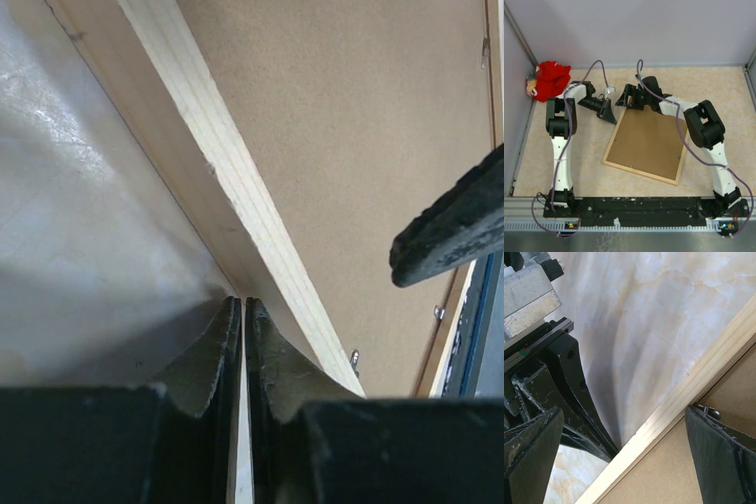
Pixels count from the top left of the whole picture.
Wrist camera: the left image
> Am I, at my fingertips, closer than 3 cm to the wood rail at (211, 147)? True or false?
false
